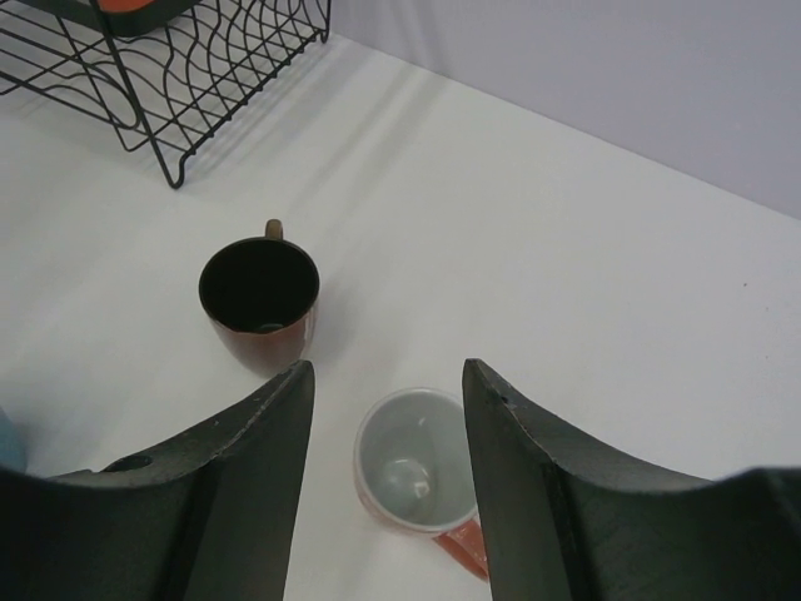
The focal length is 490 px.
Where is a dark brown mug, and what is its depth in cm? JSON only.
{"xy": [260, 301], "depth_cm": 32.3}
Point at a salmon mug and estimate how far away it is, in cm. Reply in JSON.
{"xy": [411, 473], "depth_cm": 31.2}
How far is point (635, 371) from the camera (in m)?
0.374
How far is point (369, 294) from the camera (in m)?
0.383
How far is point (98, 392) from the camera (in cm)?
31.6
